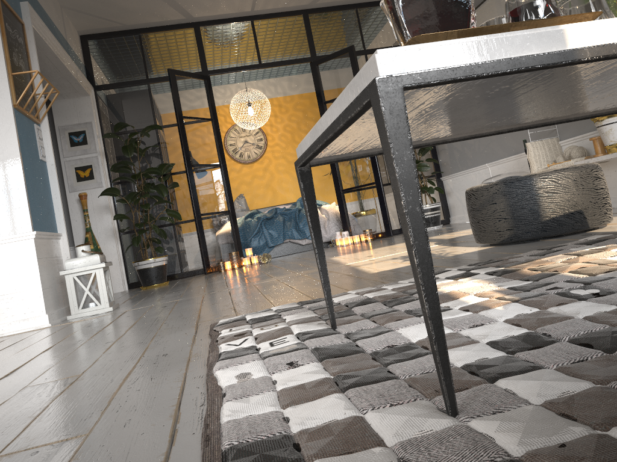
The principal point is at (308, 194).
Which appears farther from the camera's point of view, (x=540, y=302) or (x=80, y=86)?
(x=80, y=86)

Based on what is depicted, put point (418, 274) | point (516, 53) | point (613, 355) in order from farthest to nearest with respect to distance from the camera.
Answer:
1. point (613, 355)
2. point (516, 53)
3. point (418, 274)

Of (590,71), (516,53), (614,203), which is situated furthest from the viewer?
(614,203)

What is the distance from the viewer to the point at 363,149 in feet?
4.41

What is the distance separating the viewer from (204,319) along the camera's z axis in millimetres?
2213

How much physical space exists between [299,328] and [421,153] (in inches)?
210

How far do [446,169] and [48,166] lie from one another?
4.55 m

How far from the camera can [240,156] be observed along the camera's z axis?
901 centimetres

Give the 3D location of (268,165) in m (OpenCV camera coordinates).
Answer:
(-0.69, -0.50, 9.12)

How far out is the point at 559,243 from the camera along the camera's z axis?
2.45 meters

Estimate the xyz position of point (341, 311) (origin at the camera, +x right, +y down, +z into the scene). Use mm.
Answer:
(101, 353, 1609)

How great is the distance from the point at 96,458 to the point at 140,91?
5.91 m

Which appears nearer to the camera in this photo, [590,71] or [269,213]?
[590,71]

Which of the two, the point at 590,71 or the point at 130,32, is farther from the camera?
the point at 130,32

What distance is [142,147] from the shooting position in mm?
6203

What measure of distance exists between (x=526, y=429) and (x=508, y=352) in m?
0.34

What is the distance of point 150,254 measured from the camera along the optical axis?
20.0 ft

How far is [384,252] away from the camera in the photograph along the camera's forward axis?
3.97 m

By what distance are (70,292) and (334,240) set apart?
3.68 metres

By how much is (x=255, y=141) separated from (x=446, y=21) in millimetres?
8369

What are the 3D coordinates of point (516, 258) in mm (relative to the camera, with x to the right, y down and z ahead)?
(802, 247, 2061)

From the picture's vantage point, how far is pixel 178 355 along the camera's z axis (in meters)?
1.55

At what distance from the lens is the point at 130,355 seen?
170 centimetres
